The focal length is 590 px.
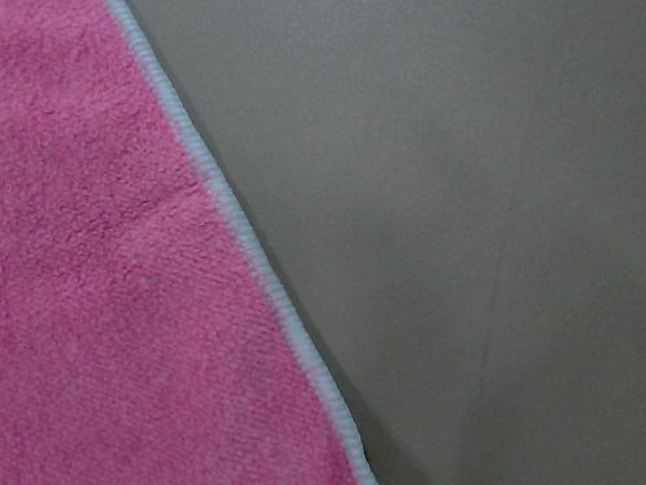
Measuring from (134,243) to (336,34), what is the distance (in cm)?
9.1

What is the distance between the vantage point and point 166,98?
0.19m

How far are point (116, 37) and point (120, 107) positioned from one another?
0.080 ft

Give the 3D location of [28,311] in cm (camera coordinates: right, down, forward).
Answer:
(-9.3, 2.2, 18.8)

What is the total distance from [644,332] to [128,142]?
163 millimetres

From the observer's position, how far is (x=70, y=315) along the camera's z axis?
0.609ft

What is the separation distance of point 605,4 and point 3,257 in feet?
0.66

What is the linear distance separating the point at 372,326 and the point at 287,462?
0.150 ft

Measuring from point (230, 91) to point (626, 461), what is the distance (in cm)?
15.5

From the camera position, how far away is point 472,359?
16.9cm

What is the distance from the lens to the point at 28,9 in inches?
7.90

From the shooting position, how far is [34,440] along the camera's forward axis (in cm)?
18.4

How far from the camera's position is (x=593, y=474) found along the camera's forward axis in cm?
16.2

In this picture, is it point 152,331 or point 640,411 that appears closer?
point 640,411

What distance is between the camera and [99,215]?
0.19 metres

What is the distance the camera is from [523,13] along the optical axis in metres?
0.17

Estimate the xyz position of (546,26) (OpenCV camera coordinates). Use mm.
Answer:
(66, -64, 174)

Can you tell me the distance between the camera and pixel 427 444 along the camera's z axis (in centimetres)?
16.9

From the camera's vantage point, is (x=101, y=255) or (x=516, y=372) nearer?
(x=516, y=372)

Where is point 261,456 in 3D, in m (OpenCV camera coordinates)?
(-0.018, 0.061, 0.173)
